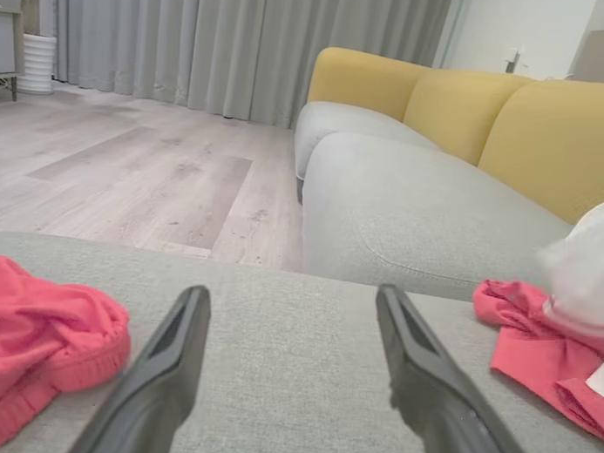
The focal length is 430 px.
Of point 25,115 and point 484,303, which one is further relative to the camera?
point 25,115

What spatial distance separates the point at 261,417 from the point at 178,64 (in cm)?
373.7

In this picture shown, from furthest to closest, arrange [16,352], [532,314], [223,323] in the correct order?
[532,314] > [223,323] > [16,352]

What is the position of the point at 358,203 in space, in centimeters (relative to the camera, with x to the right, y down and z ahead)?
(10.3, -4.1, 79.4)

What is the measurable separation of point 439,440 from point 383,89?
284.5 cm

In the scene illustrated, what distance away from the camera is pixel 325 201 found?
0.96 metres

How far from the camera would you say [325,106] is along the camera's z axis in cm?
236.7

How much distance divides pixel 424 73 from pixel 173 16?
200.4cm

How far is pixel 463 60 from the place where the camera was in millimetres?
2908

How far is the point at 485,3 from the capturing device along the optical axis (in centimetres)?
273.9

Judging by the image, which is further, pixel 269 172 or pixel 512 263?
pixel 269 172

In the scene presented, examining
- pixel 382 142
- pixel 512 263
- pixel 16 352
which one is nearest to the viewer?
pixel 16 352

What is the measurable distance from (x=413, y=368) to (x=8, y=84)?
3.43 meters

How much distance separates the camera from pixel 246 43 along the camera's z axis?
347.2 cm

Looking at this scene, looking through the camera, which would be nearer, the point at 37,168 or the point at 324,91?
the point at 37,168

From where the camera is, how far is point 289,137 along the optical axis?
326.3 cm

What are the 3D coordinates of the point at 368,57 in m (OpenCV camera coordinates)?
(0.409, -1.043, 2.752)

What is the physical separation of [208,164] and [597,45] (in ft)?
5.44

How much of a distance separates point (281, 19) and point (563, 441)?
364.9cm

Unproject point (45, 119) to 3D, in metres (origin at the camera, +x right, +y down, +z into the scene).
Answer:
(-1.375, -0.574, 2.285)

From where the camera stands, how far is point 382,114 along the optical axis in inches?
100.82

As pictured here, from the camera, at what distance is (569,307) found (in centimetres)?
31.1

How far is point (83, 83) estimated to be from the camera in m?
3.55
